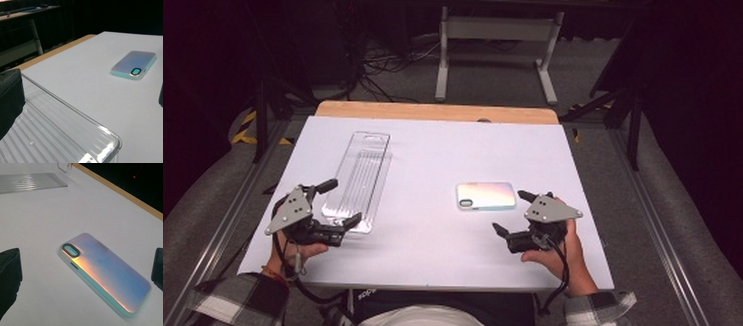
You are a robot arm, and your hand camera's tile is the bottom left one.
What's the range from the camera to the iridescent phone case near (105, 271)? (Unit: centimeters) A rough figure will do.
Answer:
22cm
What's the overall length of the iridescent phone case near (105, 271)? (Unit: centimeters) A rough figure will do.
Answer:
14cm
